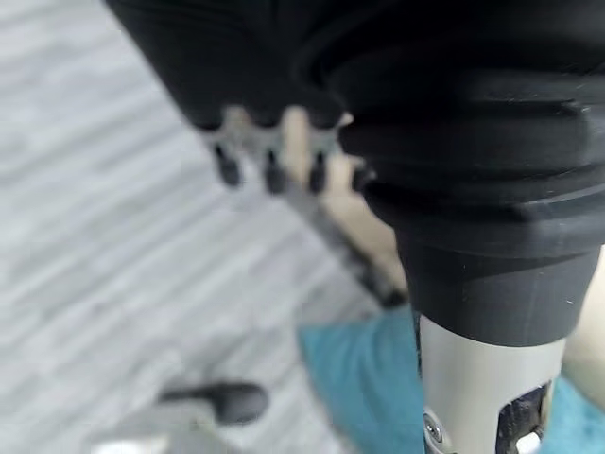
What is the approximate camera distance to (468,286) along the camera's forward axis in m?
0.088

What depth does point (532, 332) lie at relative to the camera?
92 mm

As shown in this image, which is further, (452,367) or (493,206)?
(452,367)

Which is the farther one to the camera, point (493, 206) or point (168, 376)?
point (168, 376)

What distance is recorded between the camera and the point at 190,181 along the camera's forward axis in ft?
2.134

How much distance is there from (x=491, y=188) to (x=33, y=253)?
73.5 cm

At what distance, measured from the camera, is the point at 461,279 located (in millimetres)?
88

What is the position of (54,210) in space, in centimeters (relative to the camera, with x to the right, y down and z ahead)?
(-49.8, -6.6, 57.9)

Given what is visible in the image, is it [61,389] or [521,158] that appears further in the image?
[61,389]

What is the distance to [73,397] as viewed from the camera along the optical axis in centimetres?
50.0

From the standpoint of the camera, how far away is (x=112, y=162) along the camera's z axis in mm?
629

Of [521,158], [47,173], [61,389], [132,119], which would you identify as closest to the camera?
[521,158]

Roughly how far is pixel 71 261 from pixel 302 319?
0.455 meters

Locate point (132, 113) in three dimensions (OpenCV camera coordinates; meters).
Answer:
(-0.396, -0.292, 0.668)

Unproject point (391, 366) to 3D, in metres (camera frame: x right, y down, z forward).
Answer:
(0.123, 0.182, 0.439)

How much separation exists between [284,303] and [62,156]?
21.52 inches

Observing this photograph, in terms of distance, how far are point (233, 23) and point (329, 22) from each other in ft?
0.072

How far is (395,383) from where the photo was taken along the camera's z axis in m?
0.431

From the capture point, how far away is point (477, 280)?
86mm

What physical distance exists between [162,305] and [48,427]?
0.249 m

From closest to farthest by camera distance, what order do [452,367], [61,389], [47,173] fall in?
1. [452,367]
2. [61,389]
3. [47,173]

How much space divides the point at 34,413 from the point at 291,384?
1.404ft

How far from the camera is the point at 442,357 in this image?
0.104 meters
